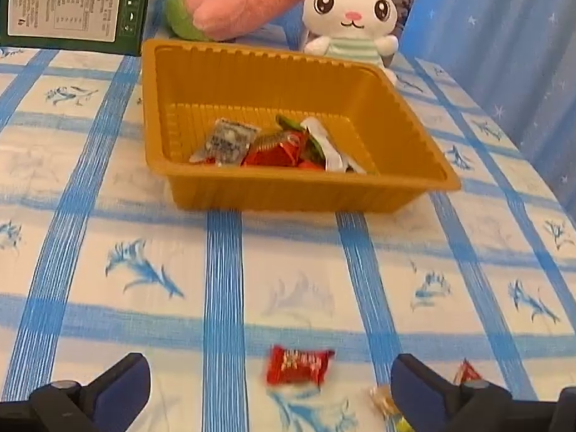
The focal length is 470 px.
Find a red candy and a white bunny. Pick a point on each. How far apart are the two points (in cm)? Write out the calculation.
Red candy: at (288, 364), depth ≈ 28.2 cm
White bunny: at (351, 17), depth ≈ 52.7 cm
Gap in the image plane ≈ 37.1 cm
Depth gap = 52.7 − 28.2 = 24.5 cm
Total distance = √(gap in the image plane² + depth gap²) = √(37.1² + 24.5²) = 44.5 cm
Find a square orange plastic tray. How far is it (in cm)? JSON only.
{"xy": [195, 84], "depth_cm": 46.5}
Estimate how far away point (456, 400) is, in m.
0.10
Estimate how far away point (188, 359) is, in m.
0.28
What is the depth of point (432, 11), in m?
0.79
